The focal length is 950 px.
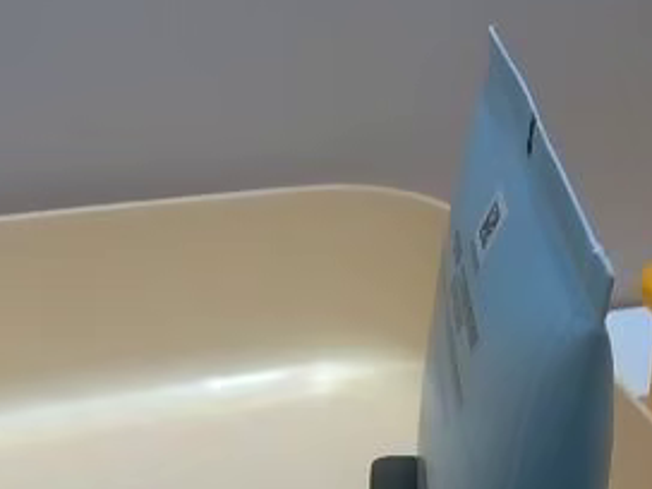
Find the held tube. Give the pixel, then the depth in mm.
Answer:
(511,403), 116 mm

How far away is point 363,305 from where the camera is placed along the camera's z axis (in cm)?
38.3

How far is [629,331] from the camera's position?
0.417 meters

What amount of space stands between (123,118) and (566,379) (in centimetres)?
27.6

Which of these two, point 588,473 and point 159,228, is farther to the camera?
point 159,228

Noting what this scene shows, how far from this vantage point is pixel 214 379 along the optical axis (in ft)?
1.245

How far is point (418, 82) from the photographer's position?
1.220 feet

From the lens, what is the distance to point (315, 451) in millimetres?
348

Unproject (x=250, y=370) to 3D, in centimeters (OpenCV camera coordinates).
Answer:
(-2.9, 5.1, 38.2)

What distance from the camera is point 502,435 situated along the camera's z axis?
0.119 m

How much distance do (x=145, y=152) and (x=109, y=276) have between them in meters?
0.048

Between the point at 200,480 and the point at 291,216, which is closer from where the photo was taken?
the point at 200,480

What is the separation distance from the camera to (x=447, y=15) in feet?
1.187

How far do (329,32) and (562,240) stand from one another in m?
0.258

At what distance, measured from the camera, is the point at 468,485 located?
13.2 centimetres

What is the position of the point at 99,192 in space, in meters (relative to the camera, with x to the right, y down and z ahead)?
(-0.083, -0.019, 0.368)

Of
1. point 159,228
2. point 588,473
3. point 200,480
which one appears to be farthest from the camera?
point 159,228

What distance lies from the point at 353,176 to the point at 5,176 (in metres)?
0.128
